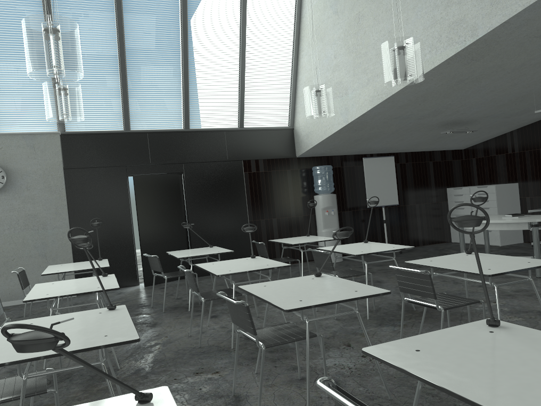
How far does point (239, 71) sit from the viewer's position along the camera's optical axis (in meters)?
8.21

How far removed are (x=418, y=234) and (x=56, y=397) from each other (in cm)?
855

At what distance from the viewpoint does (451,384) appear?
148 cm

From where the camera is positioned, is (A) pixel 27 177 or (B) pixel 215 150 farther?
(B) pixel 215 150

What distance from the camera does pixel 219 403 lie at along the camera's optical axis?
120 inches

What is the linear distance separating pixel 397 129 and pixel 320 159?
1728 mm

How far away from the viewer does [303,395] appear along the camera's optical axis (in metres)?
3.05

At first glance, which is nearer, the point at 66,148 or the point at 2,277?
the point at 2,277

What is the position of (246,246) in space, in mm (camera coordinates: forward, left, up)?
(8492, 426, -790)

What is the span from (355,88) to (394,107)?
0.64m

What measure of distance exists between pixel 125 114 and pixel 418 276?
231 inches

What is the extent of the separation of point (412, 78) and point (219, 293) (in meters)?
2.70

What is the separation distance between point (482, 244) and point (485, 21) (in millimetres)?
5763

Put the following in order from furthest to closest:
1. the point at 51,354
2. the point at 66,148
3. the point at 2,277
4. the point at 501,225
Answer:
the point at 66,148 → the point at 2,277 → the point at 501,225 → the point at 51,354

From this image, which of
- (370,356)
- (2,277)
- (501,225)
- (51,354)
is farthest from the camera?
(2,277)

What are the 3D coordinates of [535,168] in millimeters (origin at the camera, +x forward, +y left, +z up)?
(8751, -4911, 637)

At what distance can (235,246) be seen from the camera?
842 cm

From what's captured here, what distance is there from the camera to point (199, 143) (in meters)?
8.20

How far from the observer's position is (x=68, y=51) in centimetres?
322

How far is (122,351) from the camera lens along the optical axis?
4.27 metres

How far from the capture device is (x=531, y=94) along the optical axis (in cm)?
687

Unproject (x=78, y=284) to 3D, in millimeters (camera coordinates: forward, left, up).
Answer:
(4124, 1676, -714)

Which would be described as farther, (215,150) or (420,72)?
(215,150)
